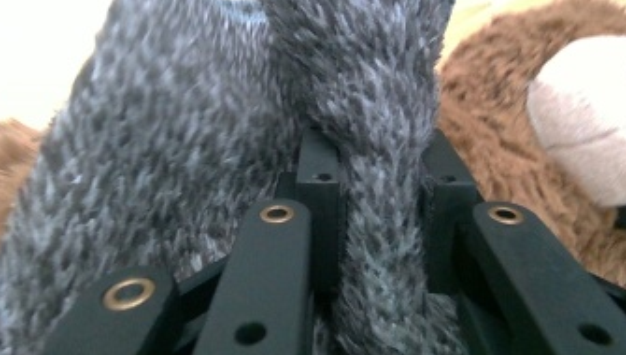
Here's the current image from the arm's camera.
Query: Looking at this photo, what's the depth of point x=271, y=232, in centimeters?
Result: I'd estimate 7 cm.
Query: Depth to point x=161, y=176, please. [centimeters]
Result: Close to 11 cm.
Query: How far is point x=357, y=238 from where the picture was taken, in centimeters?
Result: About 8 cm from the camera.
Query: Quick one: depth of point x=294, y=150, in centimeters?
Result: About 12 cm from the camera.
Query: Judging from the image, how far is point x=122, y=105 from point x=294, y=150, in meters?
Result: Roughly 0.04 m.
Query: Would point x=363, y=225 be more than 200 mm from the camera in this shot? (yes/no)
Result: No.
